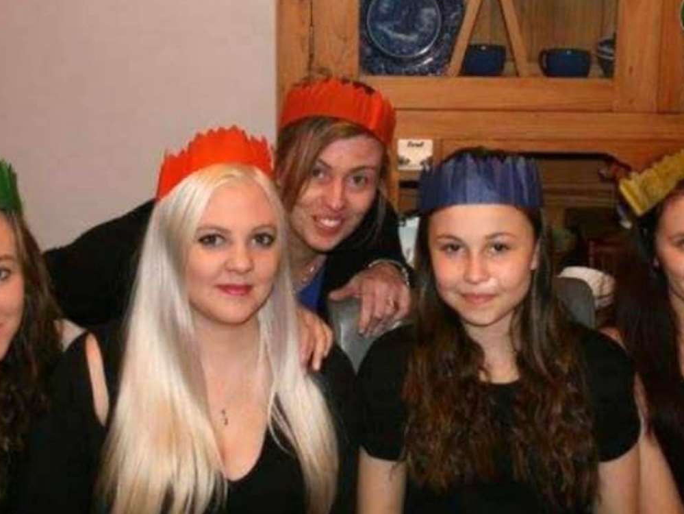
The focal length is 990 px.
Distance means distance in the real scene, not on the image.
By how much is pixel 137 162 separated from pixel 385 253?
2.74 feet

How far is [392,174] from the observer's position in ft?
7.99

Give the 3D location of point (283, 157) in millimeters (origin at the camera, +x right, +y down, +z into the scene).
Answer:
(-112, -190, 1919)

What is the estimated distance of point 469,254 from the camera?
1552 millimetres

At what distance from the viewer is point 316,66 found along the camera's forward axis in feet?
7.82

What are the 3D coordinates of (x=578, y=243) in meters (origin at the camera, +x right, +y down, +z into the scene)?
(0.63, -0.03, 2.68)

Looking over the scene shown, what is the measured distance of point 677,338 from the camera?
1.79 meters

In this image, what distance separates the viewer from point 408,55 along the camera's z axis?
96.9 inches

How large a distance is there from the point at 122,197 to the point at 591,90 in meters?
1.23

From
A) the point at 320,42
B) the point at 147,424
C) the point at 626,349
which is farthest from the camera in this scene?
the point at 320,42

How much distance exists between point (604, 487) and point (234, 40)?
1.51 metres

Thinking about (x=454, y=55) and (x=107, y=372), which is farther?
(x=454, y=55)

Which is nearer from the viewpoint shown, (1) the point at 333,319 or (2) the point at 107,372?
(2) the point at 107,372

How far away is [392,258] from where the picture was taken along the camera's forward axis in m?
2.11

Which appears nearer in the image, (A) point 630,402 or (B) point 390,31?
(A) point 630,402

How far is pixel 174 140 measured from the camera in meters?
2.60

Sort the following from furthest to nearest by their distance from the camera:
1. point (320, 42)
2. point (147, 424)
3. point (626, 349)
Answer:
point (320, 42) > point (626, 349) > point (147, 424)

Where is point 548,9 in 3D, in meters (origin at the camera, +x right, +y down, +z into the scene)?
(0.52, -0.62, 2.54)

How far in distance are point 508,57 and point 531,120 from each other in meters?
0.17

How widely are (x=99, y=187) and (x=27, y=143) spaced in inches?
8.6

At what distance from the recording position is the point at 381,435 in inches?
61.7

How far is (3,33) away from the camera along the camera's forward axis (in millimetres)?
2534

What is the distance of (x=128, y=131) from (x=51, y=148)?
211 millimetres
